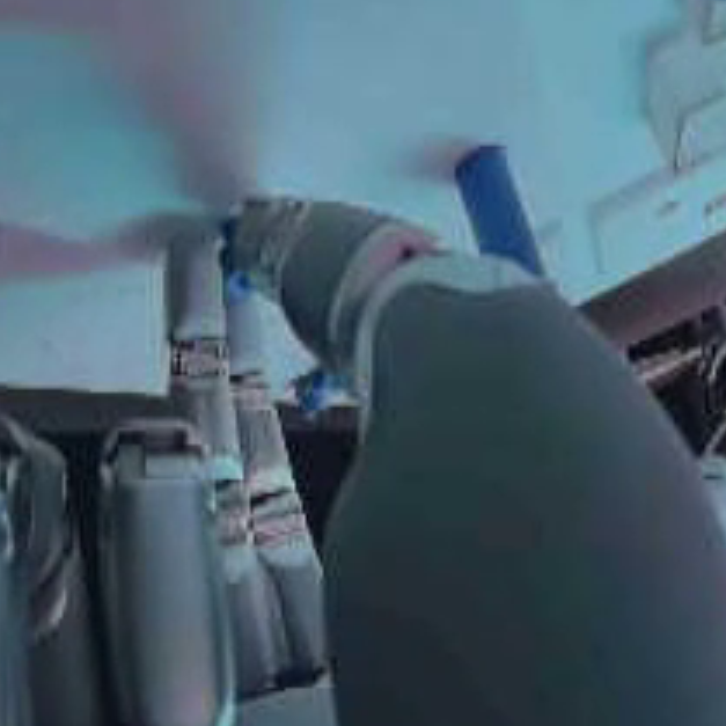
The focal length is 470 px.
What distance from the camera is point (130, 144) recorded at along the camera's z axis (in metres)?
0.10

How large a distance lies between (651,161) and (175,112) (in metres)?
0.20

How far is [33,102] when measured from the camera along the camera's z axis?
3.23 inches

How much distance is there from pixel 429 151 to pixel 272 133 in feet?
0.17

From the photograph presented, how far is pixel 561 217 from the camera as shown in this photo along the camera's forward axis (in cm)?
20.7

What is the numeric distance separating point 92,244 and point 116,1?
0.07 metres

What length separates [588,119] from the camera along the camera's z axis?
148 mm

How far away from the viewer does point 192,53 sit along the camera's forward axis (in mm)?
90

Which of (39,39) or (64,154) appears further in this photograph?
(64,154)

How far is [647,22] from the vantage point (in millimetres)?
112

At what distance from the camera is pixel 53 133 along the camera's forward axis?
0.300 feet

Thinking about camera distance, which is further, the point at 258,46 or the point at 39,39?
the point at 258,46

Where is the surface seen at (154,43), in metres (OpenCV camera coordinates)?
(-0.043, -0.054, 0.084)

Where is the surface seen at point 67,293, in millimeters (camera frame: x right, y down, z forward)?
(-102, -21, 143)

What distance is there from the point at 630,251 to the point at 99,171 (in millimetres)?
290

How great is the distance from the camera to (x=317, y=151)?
129 millimetres

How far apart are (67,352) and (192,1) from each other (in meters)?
0.14

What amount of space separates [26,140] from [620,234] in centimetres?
27.0

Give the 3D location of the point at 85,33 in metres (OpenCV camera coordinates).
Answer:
(-0.055, -0.054, 0.076)

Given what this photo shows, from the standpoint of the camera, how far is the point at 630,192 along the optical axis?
19.9 centimetres
